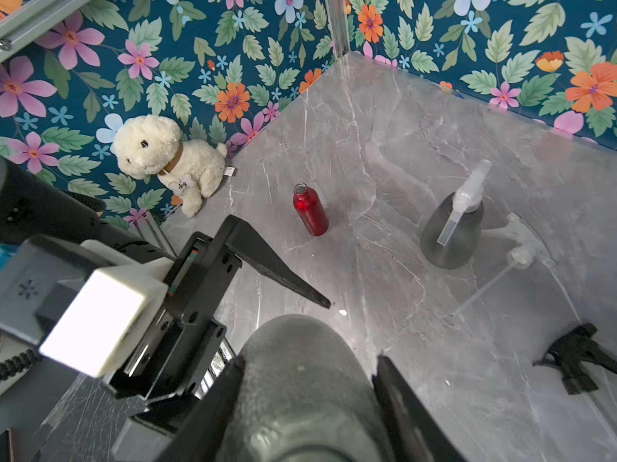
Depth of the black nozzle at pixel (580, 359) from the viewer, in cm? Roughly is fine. 35
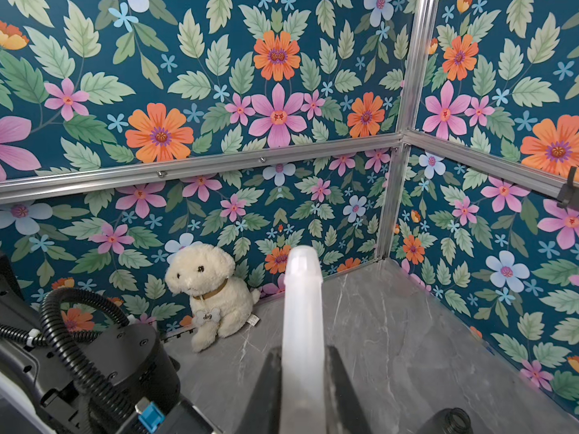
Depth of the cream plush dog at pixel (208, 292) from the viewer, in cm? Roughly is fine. 65
